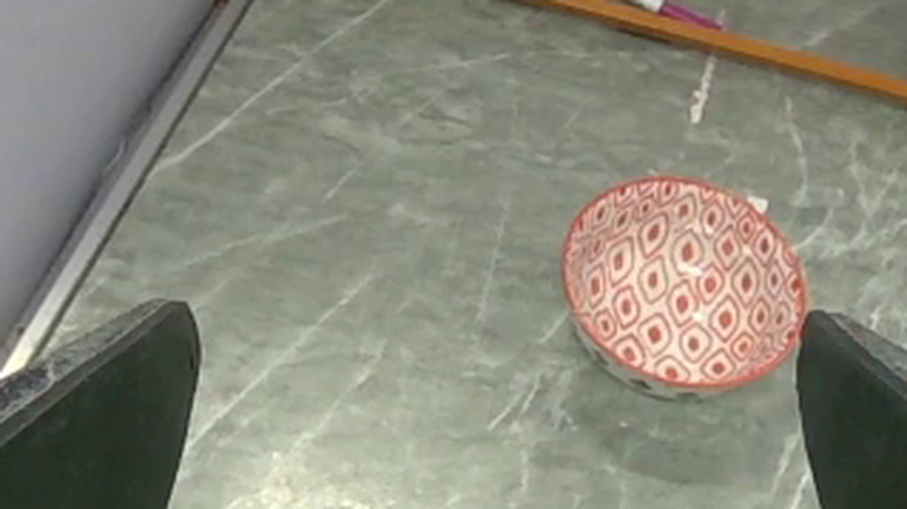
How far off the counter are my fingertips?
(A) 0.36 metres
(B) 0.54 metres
A

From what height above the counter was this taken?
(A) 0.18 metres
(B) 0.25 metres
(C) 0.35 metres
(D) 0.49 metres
D

